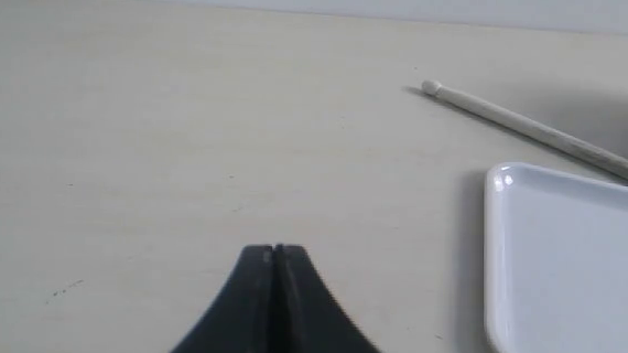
Prompt: Give the straight-line distance between the white tray at (562, 280) and the tool tip. Give it in cm. Leave out the unit.
Response: 28.6

